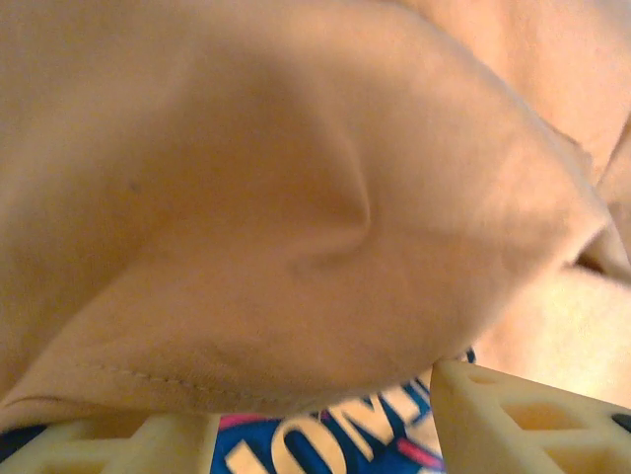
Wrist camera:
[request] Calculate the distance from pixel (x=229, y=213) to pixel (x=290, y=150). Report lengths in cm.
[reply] roughly 2.3 cm
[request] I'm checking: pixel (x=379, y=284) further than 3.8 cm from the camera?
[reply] yes
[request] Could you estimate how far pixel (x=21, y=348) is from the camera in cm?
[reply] roughly 8.8 cm
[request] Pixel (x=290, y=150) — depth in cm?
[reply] roughly 9.9 cm
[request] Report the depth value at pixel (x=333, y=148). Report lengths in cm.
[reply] roughly 10.0 cm
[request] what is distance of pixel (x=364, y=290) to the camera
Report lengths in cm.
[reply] roughly 9.2 cm
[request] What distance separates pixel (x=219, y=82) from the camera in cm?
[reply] roughly 9.7 cm
